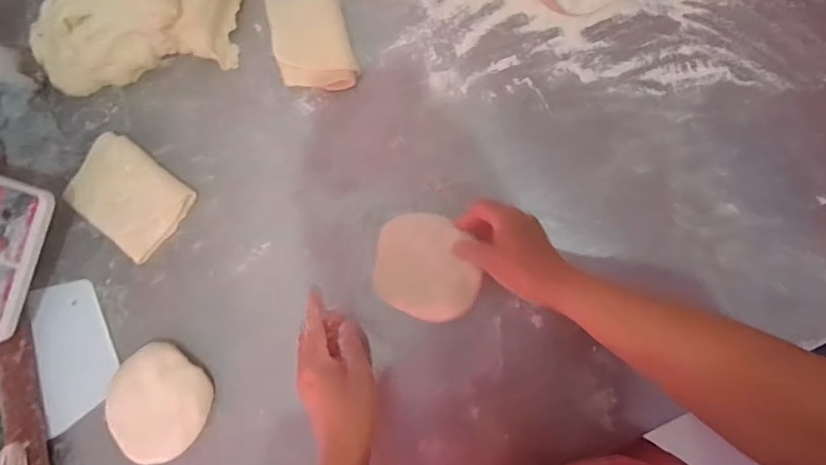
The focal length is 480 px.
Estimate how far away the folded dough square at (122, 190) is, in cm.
52.9
